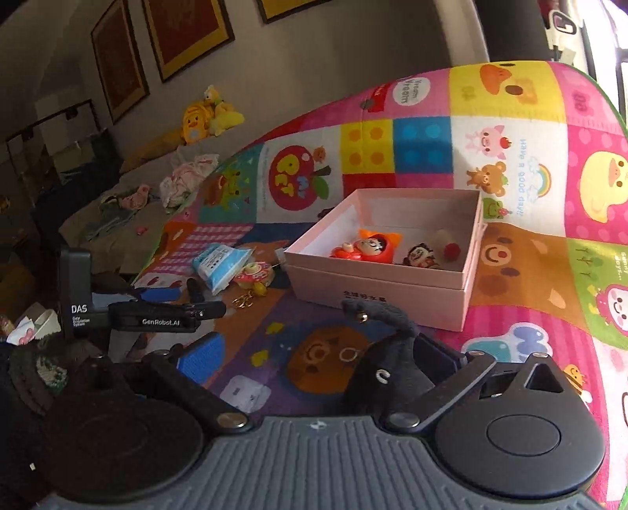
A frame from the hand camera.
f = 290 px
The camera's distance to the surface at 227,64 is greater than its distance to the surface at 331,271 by 101.2 cm.
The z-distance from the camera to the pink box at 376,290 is 28.0 cm.
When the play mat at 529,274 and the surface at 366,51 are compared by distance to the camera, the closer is the play mat at 529,274.
